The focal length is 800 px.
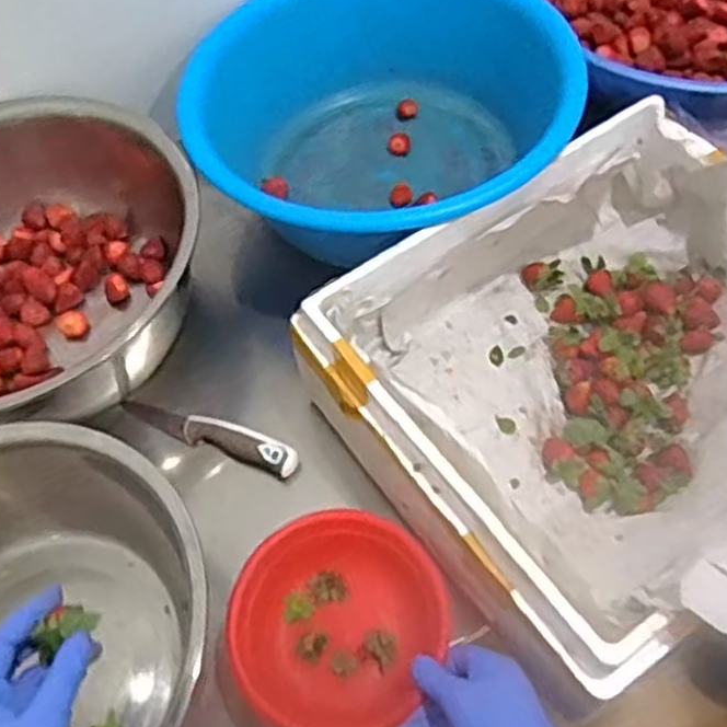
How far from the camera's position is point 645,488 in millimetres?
659

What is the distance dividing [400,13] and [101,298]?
0.463 m

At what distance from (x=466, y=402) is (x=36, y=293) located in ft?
1.476

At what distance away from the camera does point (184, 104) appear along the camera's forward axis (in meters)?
0.763

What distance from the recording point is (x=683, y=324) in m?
0.733

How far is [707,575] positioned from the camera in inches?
19.74

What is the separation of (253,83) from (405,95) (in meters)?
0.183

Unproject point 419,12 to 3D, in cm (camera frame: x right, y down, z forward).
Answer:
(6.4, -40.0, 87.9)

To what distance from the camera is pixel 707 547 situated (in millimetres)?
516

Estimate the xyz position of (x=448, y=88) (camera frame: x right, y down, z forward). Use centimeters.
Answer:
(9.9, -32.1, 90.6)

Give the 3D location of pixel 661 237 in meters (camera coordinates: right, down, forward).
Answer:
(0.296, -0.127, 0.789)

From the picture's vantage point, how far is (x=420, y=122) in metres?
0.914

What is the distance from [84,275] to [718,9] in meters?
0.748

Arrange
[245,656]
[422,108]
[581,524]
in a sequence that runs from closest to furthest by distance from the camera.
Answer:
[245,656], [581,524], [422,108]

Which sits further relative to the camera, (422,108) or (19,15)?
(19,15)

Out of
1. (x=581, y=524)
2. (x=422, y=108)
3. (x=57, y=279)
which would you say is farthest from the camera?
(x=422, y=108)

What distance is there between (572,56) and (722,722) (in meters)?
0.949

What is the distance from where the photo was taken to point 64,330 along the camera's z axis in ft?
2.619

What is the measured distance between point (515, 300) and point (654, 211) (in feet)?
0.552

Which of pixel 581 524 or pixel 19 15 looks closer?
pixel 581 524

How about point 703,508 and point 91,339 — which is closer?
point 703,508

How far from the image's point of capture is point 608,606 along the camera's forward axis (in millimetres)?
575

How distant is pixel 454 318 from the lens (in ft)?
2.542
